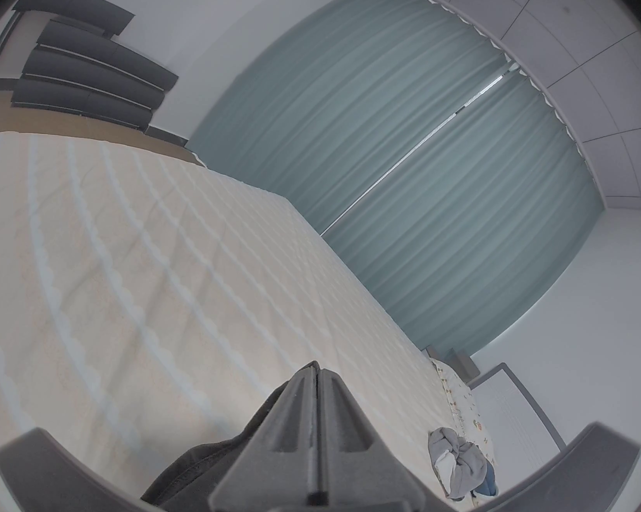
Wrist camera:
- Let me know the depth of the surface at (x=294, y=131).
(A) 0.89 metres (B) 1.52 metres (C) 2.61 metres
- (B)
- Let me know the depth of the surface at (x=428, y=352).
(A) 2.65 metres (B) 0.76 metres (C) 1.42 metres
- (C)
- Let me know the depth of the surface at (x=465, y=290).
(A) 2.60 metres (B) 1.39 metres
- (B)
